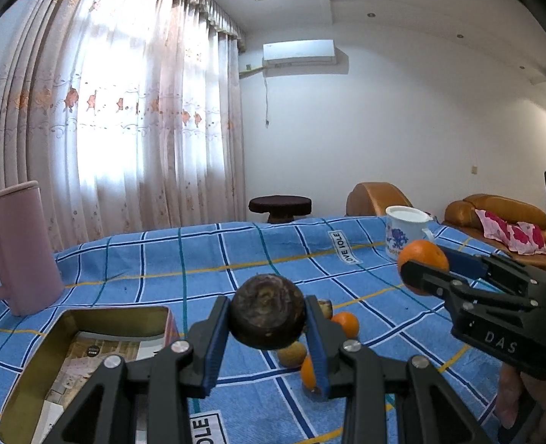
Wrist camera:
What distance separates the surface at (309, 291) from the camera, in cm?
It's about 32.8 cm away.

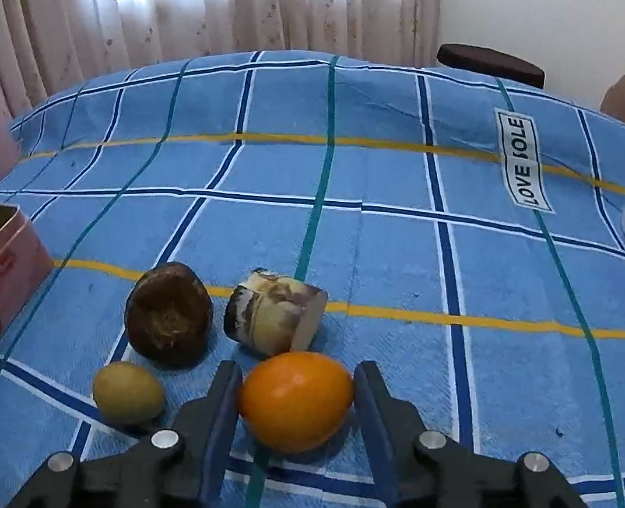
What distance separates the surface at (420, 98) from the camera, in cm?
It's about 26.0 cm away.

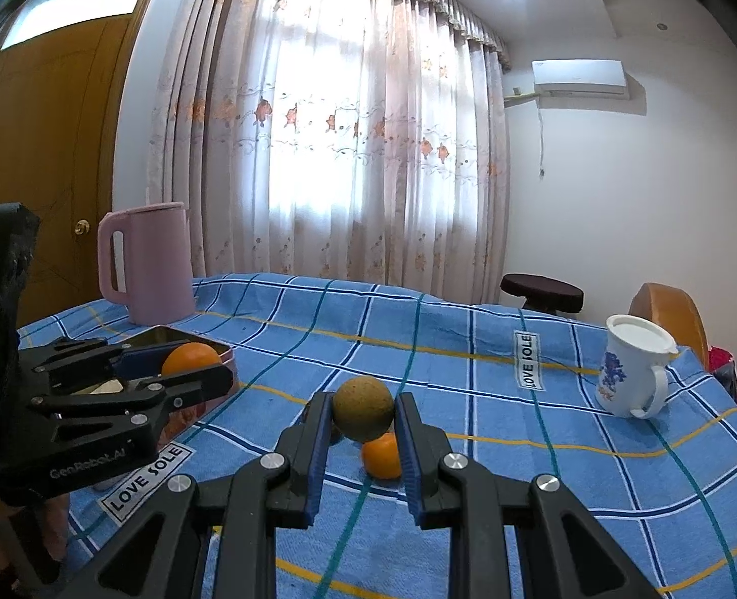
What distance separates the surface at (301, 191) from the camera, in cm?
It's about 129.5 cm away.

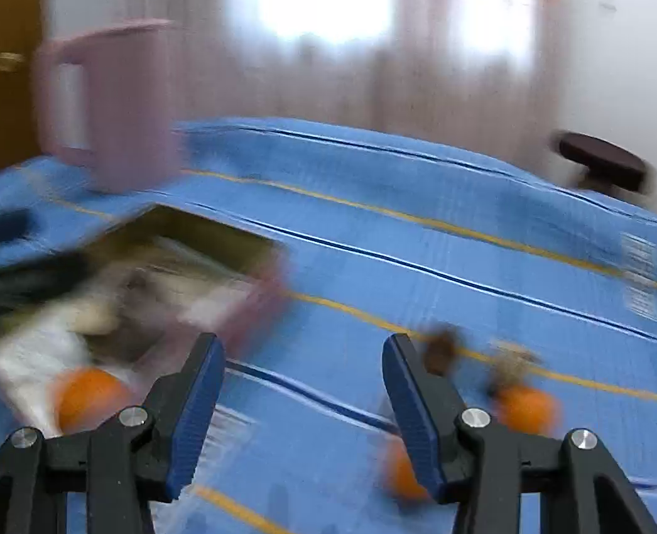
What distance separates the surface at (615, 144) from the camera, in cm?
It's about 178.9 cm away.

